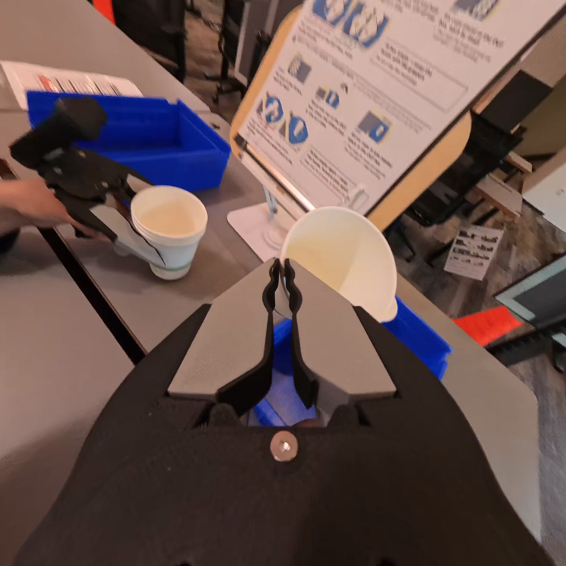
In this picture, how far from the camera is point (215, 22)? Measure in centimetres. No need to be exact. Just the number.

461

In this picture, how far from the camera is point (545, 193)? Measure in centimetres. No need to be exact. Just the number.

469

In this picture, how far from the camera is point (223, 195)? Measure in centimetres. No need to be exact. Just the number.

58

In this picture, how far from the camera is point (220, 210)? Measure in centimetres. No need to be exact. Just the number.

55

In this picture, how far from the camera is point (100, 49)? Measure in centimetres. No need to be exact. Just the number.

80

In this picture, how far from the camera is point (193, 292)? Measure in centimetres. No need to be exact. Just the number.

40

